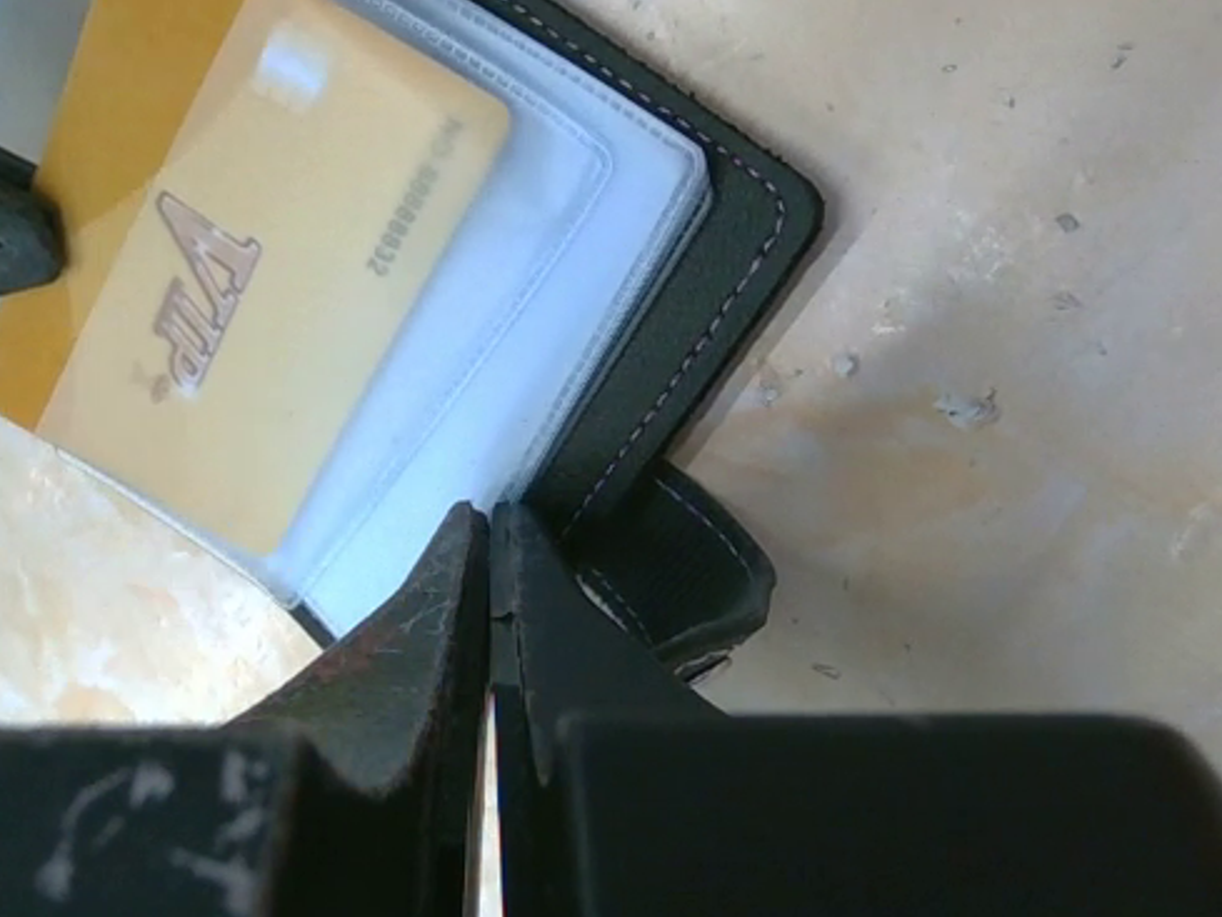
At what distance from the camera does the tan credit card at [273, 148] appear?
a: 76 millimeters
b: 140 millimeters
b
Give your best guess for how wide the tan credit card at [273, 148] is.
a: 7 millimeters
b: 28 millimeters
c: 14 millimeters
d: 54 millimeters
d
